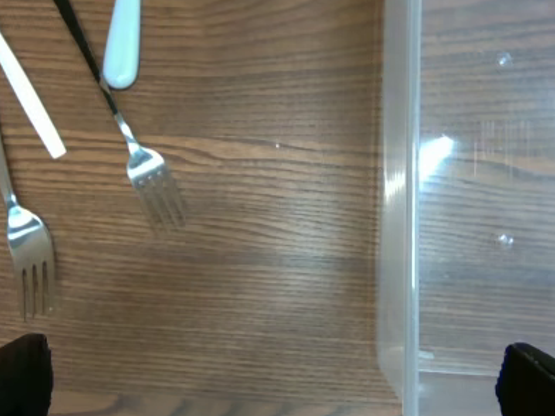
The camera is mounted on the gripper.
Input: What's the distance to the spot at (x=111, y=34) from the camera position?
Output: 29.6 centimeters.
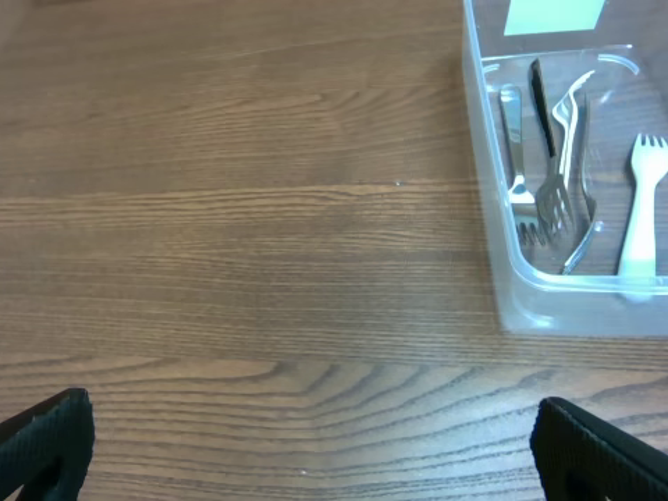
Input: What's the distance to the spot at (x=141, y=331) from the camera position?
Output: 34.8 centimeters.
